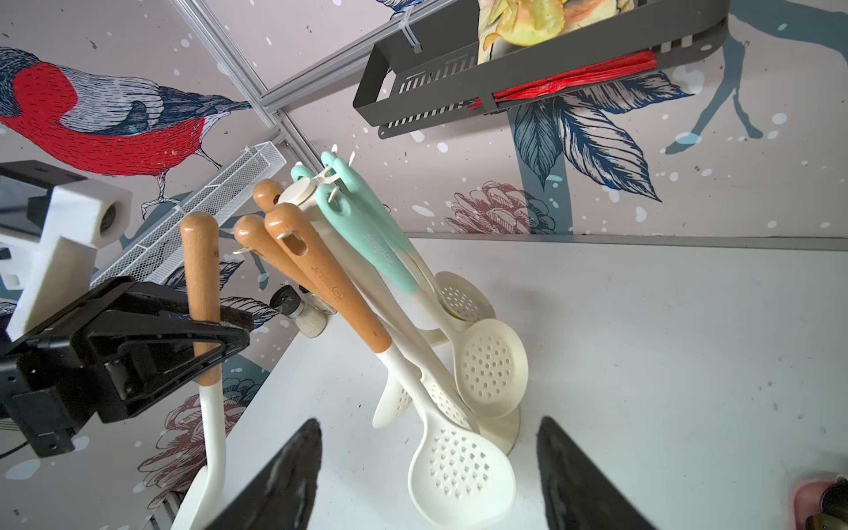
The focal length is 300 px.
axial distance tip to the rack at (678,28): 22.1cm
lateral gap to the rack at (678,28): right by 19.4cm
